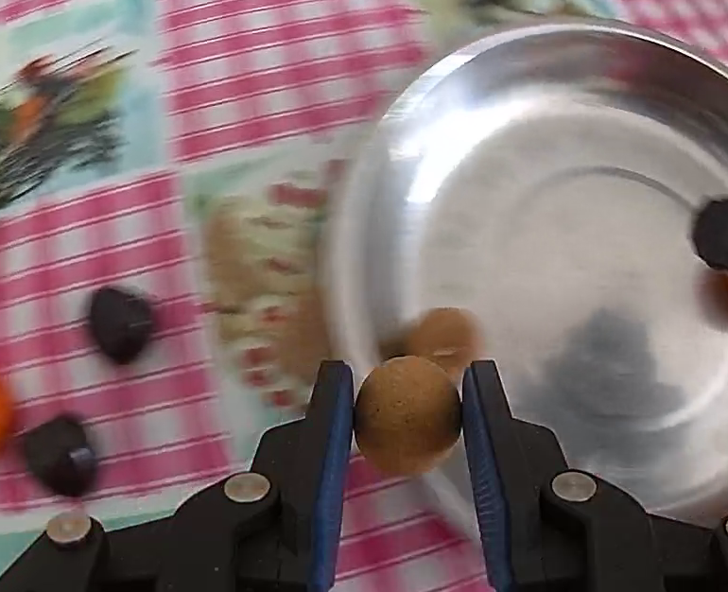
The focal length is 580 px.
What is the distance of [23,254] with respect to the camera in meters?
0.212

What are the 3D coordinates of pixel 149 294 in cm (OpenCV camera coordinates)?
(-8.1, 0.1, 21.0)

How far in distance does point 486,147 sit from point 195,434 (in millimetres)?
161

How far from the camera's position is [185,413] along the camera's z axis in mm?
195

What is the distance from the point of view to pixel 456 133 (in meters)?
0.228

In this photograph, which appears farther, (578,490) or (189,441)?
(189,441)

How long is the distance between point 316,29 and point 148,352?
16.7 cm

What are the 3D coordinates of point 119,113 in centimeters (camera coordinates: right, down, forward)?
(-11.2, -7.9, 23.7)

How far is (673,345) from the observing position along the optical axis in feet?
0.686

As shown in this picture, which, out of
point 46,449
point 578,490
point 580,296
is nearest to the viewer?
point 578,490

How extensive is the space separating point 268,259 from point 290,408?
5.6cm

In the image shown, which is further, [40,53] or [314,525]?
[40,53]

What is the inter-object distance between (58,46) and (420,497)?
268 millimetres

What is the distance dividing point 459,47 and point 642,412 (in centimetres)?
16.0

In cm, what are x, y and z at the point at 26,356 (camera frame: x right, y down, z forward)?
(-13.1, 2.7, 19.8)

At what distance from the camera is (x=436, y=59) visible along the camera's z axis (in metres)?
0.211

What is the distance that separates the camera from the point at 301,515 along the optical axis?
8.0cm

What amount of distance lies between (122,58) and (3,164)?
0.077 m

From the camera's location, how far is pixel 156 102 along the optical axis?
239 mm

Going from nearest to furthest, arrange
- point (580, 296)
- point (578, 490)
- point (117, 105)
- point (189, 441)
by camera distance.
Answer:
1. point (578, 490)
2. point (189, 441)
3. point (580, 296)
4. point (117, 105)

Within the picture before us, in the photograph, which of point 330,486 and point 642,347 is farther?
point 642,347

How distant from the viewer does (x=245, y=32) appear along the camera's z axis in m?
0.254

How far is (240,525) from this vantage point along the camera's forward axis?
0.245 feet
